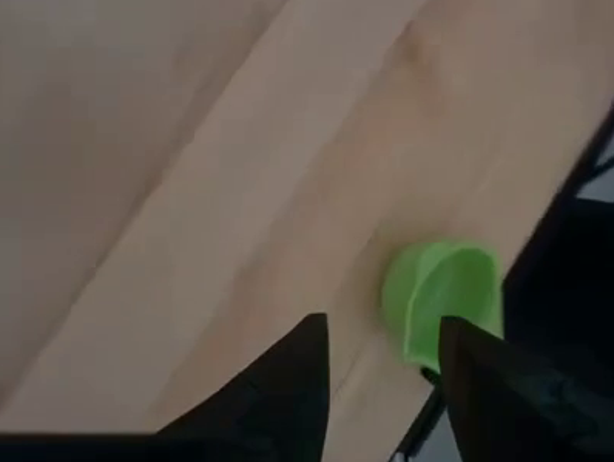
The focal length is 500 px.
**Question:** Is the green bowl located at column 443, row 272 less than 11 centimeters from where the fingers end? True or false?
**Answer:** False.

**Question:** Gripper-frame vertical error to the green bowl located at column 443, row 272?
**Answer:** Down 4.1 centimeters.

